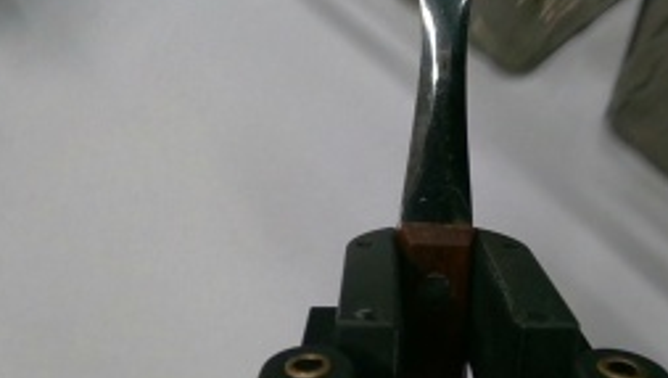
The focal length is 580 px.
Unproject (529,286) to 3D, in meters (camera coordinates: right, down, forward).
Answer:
(0.026, 0.013, 0.074)

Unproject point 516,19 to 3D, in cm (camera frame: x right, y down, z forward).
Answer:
(6.1, -5.7, 19.3)

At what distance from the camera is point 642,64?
0.16m

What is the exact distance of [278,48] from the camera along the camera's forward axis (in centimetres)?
25.0

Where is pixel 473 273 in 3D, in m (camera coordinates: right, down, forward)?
(0.021, 0.012, 0.083)

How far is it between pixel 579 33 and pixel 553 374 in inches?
7.26

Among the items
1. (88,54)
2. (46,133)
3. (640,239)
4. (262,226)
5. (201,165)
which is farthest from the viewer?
(88,54)

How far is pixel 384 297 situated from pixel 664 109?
0.431 feet

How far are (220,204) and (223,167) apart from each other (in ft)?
0.05

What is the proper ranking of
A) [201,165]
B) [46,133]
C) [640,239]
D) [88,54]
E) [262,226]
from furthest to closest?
[88,54] → [46,133] → [201,165] → [262,226] → [640,239]

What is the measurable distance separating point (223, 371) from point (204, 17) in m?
0.17

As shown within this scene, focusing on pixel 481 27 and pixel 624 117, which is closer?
pixel 624 117

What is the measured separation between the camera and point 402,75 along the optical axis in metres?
0.23

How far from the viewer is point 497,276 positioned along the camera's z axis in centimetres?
7.6

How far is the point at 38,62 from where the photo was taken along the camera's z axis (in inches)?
11.18

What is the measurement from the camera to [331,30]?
0.25 metres

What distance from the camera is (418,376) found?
8.2 cm

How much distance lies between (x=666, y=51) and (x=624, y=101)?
29 millimetres

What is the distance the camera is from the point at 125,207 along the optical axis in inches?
8.86

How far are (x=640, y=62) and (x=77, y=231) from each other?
0.662ft

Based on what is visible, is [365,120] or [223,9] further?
[223,9]

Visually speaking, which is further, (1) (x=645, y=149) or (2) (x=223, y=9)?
(2) (x=223, y=9)

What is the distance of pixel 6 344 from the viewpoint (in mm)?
205
